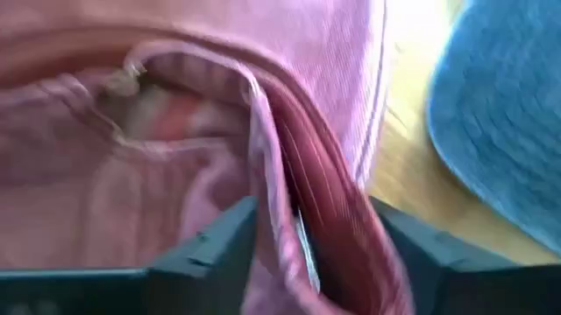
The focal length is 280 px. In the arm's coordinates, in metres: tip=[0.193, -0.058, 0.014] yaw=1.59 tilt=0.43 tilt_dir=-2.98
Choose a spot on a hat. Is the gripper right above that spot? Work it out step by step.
Hat: pixel (307, 210)
Going straight down, the gripper lands at: (312, 206)
Gap right in the image: about -0.002 m
Gap up in the image: about -0.001 m
Image right, in the arm's axes = (cos(yaw), sin(yaw)) = (cos(1.59), sin(1.59)) = (-0.019, 1.000)
Image up, in the arm's axes = (-sin(yaw), cos(yaw)) = (-1.000, -0.019)
Move = gap right * image right + gap up * image up = -0.002 * (-0.019, 1.000) + (-0.001) * (-1.000, -0.019) = (0.001, -0.002) m
New position = tip + move = (0.193, -0.058) + (0.001, -0.002) = (0.194, -0.060) m
Distance to move = sqrt(0.001^2 + (-0.002)^2) = 0.002 m
Lined up (within 0.02 m)? 0.002 < 0.02, so yes
